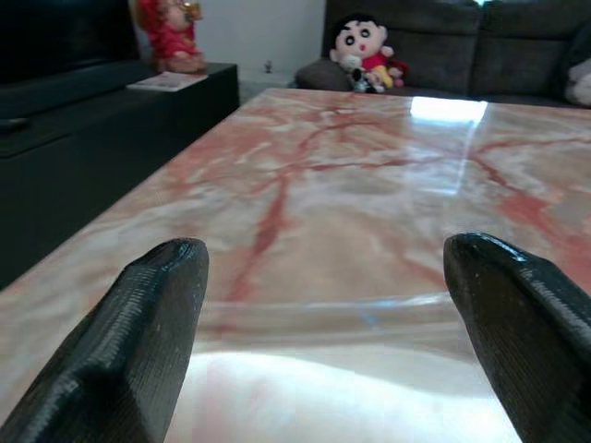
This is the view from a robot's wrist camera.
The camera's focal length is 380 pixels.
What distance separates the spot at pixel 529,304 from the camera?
0.068 m
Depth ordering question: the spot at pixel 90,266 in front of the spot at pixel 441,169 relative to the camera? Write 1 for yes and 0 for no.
1
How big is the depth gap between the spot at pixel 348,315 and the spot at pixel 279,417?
0.057 m
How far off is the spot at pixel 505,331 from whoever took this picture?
0.075 m
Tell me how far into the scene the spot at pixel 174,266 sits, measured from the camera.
0.079 m
